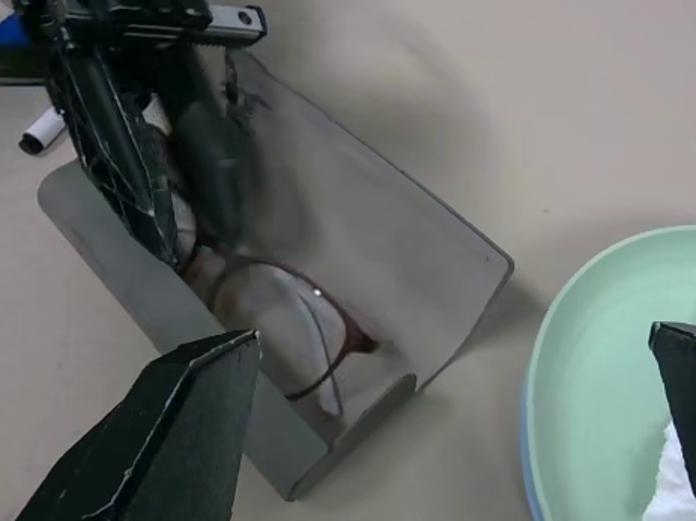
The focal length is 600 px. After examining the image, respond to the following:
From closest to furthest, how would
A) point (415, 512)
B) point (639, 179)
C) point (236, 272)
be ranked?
point (415, 512)
point (236, 272)
point (639, 179)

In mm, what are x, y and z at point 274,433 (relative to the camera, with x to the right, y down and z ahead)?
(-24, 56, 192)

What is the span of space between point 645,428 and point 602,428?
0.057 feet

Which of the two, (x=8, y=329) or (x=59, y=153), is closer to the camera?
(x=8, y=329)

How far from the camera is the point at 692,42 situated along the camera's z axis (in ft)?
1.173

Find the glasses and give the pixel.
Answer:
(281,317)

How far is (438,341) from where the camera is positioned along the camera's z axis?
0.746ft

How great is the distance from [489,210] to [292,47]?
0.145 meters

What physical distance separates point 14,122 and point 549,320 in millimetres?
264

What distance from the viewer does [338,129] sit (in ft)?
0.743

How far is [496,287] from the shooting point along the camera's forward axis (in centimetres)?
21.5

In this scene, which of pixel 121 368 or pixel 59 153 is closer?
pixel 121 368

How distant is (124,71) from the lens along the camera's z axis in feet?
0.688

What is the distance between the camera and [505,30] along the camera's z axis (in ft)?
1.142

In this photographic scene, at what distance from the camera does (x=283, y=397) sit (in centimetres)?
19.4

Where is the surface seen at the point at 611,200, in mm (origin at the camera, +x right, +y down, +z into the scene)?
(129, -29, 283)

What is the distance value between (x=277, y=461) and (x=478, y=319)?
0.296 ft

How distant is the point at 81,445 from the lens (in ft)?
0.216
